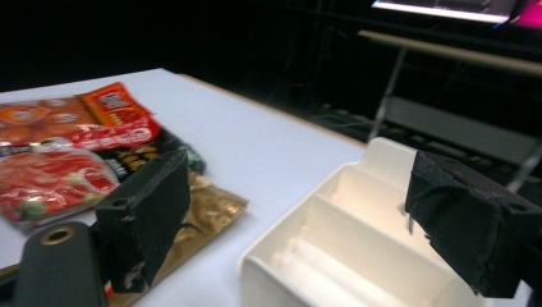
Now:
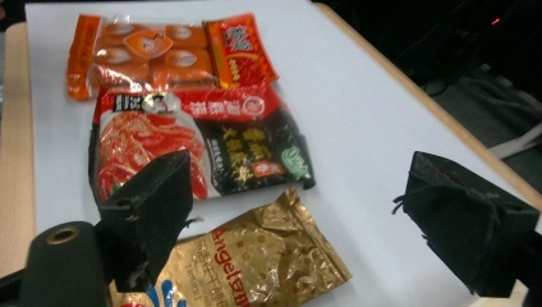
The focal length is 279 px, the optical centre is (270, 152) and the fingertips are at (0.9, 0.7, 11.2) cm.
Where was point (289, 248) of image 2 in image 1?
[197, 199]
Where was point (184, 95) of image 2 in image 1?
[73, 137]
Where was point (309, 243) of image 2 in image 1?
[213, 194]
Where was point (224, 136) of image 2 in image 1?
[121, 155]
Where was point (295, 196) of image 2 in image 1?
[193, 173]
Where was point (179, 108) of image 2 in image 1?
[71, 146]
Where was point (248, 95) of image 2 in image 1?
[134, 128]
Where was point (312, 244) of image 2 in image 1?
[215, 195]
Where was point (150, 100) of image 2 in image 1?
[38, 145]
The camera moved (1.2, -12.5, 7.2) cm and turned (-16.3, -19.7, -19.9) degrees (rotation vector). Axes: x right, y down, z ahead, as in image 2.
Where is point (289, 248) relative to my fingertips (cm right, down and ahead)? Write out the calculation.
In image 1: (197, 199)
Lens distortion: small
Corrected for the turn = (197, 199) rotated by (16.3, 19.7, 19.9) degrees = (296, 109)
Disparity in y = 109 - 248 = -139 px
Pixels from centre = 109 - 152 = -43 px
Depth = (focal length * move down - pixels from centre * move ahead) / disparity = (279 * (-12.5) - (-43) * 7.2) / (-139) = (-3487.5 - (-309.6)) / (-139) = -3177.9 / (-139) = 22.9 cm
Right of the camera = (x - centre x) * depth / focal length = (289 - 270) * 22.9 / 279 = 1.6 cm
Down from the camera = (y - centre y) * depth / focal length = (248 - 152) * 22.9 / 279 = 7.9 cm
From the fingertips = (right, down, depth) - fingertips = (1.6, 7.9, 22.9) - (0.9, 0.7, 11.2) = (0.7, 7.2, 11.7) cm
Between the fingers? no
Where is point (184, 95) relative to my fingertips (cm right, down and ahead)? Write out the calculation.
In image 1: (73, 137)
Lens distortion: small
Corrected for the turn = (73, 137) rotated by (16.3, 19.7, 19.9) degrees = (209, 16)
Disparity in y = 16 - 95 = -79 px
Pixels from centre = 16 - 152 = -136 px
Depth = (focal length * move down - pixels from centre * move ahead) / disparity = (279 * (-12.5) - (-136) * 7.2) / (-79) = (-3487.5 - (-979.2)) / (-79) = -2508.3 / (-79) = 31.8 cm
Right of the camera = (x - centre x) * depth / focal length = (184 - 270) * 31.8 / 279 = -9.8 cm
Down from the camera = (y - centre y) * depth / focal length = (95 - 152) * 31.8 / 279 = -6.5 cm
From the fingertips = (right, down, depth) - fingertips = (-9.8, -6.5, 31.8) - (0.9, 0.7, 11.2) = (-10.7, -7.2, 20.6) cm
Between the fingers? no
